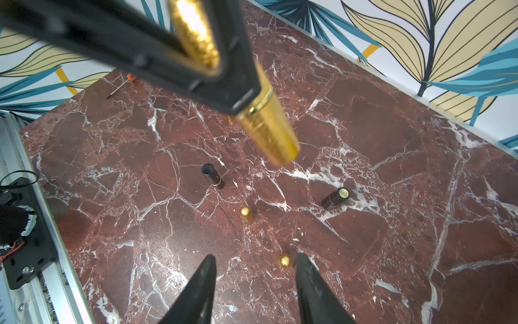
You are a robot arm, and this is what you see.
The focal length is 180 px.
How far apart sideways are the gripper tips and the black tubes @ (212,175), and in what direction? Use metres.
0.069 m to the left
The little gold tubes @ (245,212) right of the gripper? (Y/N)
N
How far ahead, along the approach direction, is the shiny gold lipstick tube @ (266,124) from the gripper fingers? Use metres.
0.013 m
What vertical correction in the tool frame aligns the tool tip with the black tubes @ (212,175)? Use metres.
0.063 m down
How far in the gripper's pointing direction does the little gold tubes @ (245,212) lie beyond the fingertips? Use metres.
0.144 m
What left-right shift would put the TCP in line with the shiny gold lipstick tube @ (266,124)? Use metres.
0.004 m to the right
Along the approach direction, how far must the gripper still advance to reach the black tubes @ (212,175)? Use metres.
0.186 m
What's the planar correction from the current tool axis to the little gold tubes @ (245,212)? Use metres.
0.016 m to the left, 0.095 m down
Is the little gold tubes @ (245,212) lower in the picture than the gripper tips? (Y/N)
N
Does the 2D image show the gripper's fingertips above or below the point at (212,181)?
below
